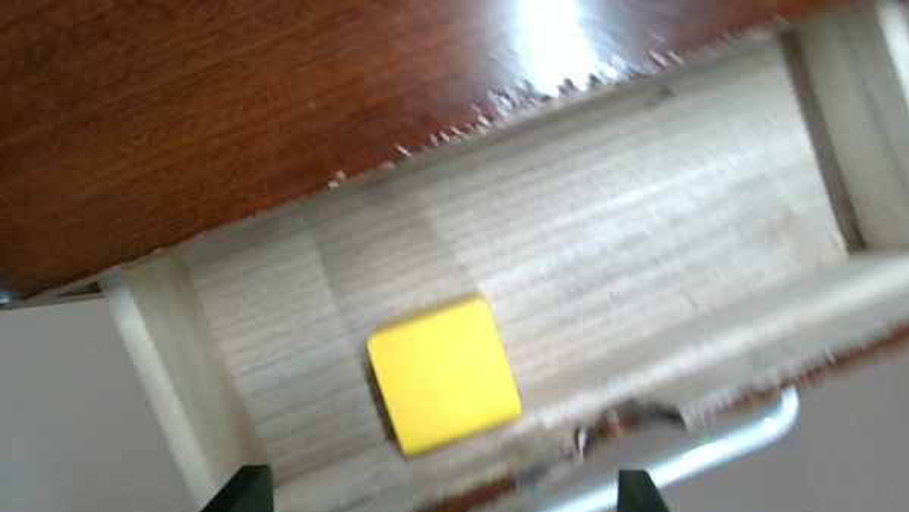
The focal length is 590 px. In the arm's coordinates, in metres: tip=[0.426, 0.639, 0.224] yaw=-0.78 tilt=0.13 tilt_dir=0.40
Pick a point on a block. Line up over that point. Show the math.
Block: pixel (440, 362)
Going straight down, the gripper lands at: (452, 426)
Offset right in the picture ≈ -0.004 m
Offset up in the picture ≈ 0.025 m
Picture right, in the arm's axes = (cos(yaw), sin(yaw)) = (cos(-0.78), sin(-0.78)) = (0.711, -0.703)
Picture up, in the arm's axes = (-sin(yaw), cos(yaw)) = (0.703, 0.711)
Move = offset right × picture right + offset up × picture up = -0.004 × (0.711, -0.703) + 0.025 × (0.703, 0.711) = (0.015, 0.021) m
Target = tip + move = (0.426, 0.639) + (0.015, 0.021) = (0.441, 0.660) m
Distance to move = √(0.015² + 0.021²) = 0.026 m
Already lined up (within 0.02 m)? 0.026 ≥ 0.02, so no
